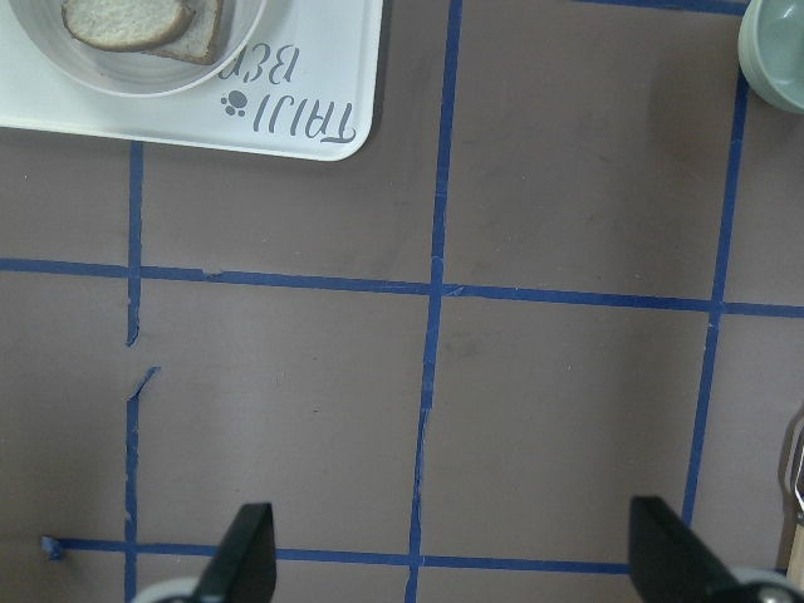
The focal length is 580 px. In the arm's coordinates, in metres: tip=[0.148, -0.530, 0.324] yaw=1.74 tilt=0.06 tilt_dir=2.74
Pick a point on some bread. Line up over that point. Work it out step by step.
Bread: pixel (121, 25)
Spot straight below the gripper: (408, 347)
Error right in the picture: about -0.200 m
Error up in the picture: about 0.242 m
Picture right, in the arm's axes = (cos(yaw), sin(yaw)) = (cos(1.74), sin(1.74)) = (-0.168, 0.986)
Picture up, in the arm's axes = (-sin(yaw), cos(yaw)) = (-0.986, -0.168)
Move = error right * picture right + error up * picture up = -0.200 * (-0.168, 0.986) + 0.242 * (-0.986, -0.168) = (-0.205, -0.238) m
New position = tip + move = (0.148, -0.530) + (-0.205, -0.238) = (-0.057, -0.768) m
Distance to move = sqrt((-0.205)^2 + (-0.238)^2) = 0.314 m
Lined up already (within 0.02 m)? 0.314 >= 0.02, so no
